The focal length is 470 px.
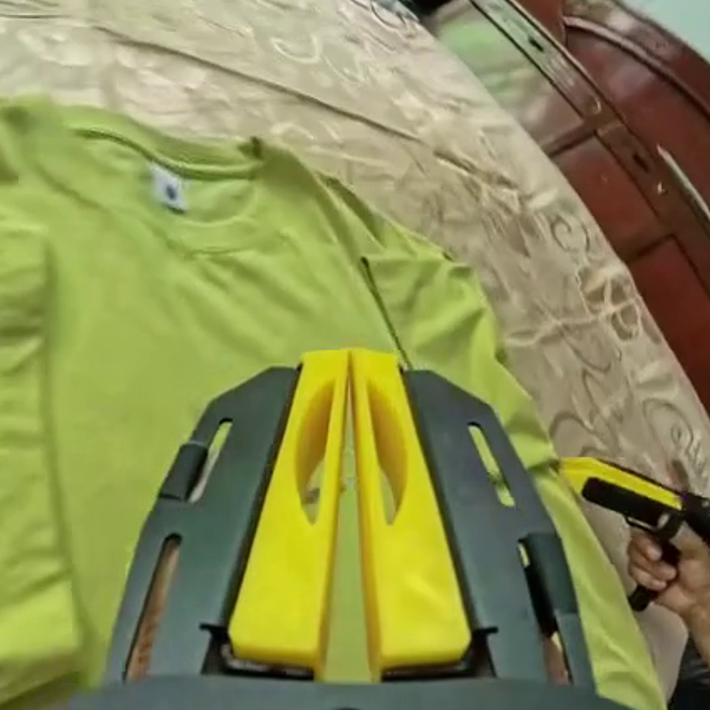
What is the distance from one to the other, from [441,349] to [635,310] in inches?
33.57

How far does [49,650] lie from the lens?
0.169 metres

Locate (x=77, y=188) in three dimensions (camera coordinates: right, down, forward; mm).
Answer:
(-208, -127, 309)

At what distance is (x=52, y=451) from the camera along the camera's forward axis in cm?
21.9

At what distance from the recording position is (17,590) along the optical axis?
0.573ft

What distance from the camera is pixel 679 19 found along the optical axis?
121.7cm

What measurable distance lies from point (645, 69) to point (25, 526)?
186.5cm

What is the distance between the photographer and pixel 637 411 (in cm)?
97.0

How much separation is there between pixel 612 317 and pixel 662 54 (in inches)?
39.17

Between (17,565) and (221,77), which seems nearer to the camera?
(17,565)

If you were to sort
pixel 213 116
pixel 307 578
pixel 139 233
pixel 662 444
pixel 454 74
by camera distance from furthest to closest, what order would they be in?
pixel 454 74, pixel 662 444, pixel 213 116, pixel 139 233, pixel 307 578

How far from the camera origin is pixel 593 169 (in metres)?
1.265

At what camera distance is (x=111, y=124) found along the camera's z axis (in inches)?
13.87

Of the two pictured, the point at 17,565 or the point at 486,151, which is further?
the point at 486,151

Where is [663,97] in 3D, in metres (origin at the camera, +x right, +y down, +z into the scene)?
(0.997, -0.832, 1.211)

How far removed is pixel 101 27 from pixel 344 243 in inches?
15.57

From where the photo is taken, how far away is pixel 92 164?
12.79 inches

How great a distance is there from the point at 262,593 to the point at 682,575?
19.31 inches

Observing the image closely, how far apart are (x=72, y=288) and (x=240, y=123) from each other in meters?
0.338

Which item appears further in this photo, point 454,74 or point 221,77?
point 454,74

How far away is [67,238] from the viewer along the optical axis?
0.285m

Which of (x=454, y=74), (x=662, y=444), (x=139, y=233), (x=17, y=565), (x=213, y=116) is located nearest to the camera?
(x=17, y=565)

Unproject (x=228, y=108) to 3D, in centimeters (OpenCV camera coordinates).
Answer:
(-14.9, -29.4, 50.9)
